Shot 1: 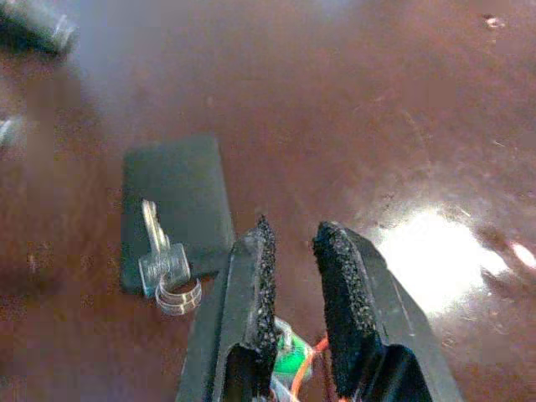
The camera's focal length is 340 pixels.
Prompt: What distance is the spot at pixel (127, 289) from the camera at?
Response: 17.1 cm

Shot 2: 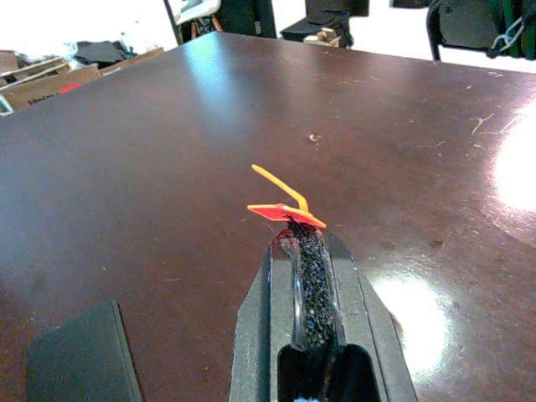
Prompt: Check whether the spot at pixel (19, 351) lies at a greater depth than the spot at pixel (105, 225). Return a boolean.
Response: False

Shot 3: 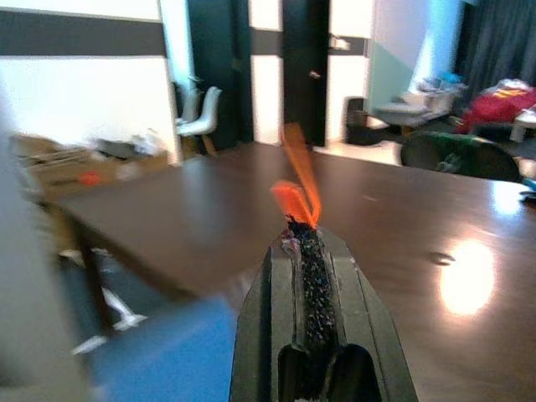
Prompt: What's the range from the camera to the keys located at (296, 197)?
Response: 12.0 cm

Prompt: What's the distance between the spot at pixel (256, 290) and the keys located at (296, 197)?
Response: 4.6 cm

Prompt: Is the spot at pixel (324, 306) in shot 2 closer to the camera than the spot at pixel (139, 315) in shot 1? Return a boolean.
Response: True

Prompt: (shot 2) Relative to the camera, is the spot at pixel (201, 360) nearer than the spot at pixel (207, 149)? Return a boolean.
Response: True

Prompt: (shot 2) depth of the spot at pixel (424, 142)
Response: 33.8 cm

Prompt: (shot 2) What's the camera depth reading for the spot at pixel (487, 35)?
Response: 72.4 cm

